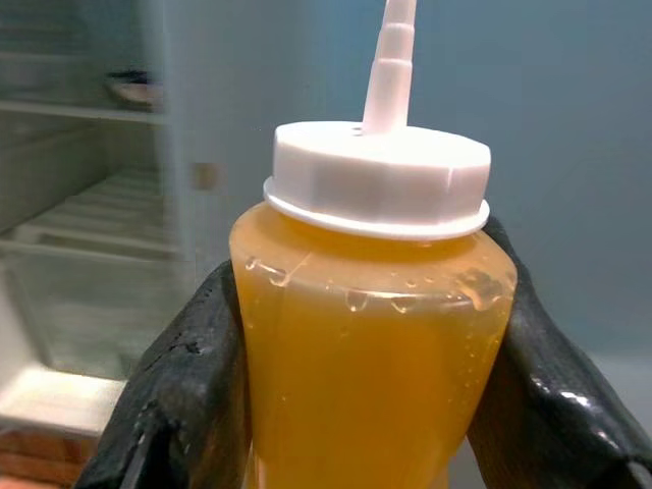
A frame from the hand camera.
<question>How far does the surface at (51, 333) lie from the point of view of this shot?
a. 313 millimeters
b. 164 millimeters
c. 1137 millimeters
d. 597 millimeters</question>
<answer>d.</answer>
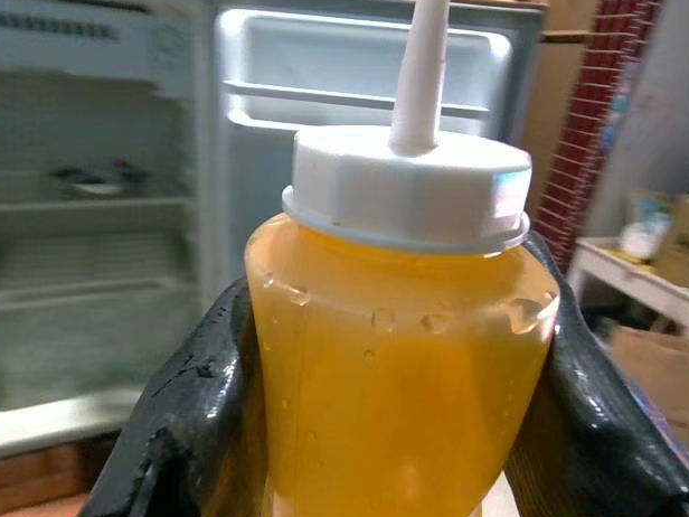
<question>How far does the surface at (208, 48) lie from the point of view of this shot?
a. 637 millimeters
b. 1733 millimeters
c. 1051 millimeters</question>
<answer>a.</answer>
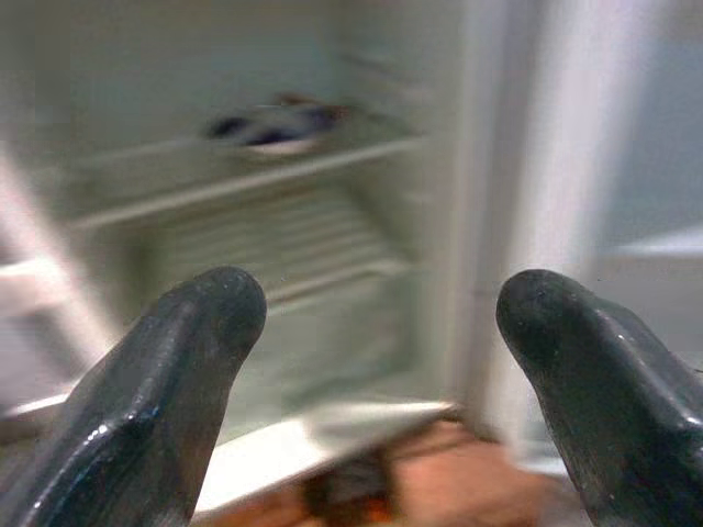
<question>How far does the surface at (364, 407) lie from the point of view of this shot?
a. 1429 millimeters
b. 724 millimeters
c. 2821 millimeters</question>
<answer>b.</answer>
